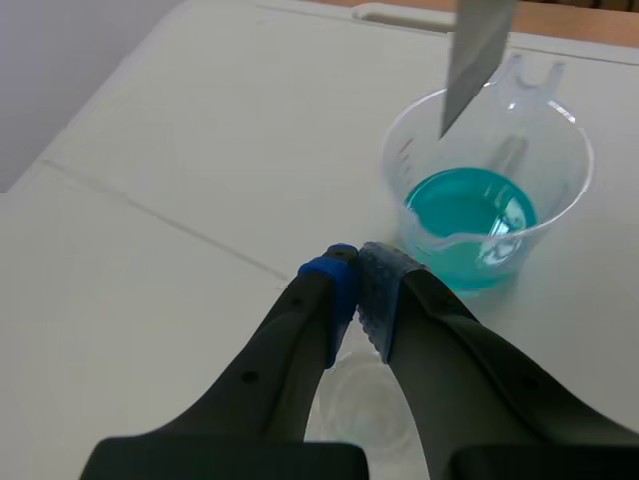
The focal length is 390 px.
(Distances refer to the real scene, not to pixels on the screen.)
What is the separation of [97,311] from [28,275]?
0.287ft

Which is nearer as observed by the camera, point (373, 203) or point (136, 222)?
point (373, 203)

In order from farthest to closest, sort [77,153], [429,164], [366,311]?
[77,153]
[429,164]
[366,311]

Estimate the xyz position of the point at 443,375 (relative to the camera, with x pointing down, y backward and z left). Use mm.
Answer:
(27, -83, -26)

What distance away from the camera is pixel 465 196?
0.833ft

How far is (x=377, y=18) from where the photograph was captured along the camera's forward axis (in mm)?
389

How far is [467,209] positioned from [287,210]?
0.131 metres

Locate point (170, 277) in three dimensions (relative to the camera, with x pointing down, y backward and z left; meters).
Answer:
(0.023, -0.300, 0.117)

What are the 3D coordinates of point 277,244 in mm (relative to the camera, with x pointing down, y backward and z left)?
(-3, -292, 34)

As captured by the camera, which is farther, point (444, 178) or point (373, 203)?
point (373, 203)

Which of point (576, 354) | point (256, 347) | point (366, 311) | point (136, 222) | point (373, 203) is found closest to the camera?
point (256, 347)

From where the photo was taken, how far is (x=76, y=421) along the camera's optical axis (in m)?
0.266

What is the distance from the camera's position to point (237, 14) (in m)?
0.429

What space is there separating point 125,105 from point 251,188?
195mm

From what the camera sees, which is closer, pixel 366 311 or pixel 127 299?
pixel 366 311

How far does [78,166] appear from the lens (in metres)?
0.378

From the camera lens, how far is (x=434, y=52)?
34.0 centimetres

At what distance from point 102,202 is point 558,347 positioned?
369mm

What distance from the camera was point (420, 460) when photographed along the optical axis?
0.691ft

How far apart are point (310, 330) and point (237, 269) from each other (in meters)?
0.212

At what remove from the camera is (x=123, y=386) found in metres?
0.270

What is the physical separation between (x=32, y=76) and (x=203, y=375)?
1.542 ft

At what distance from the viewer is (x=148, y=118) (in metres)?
0.387
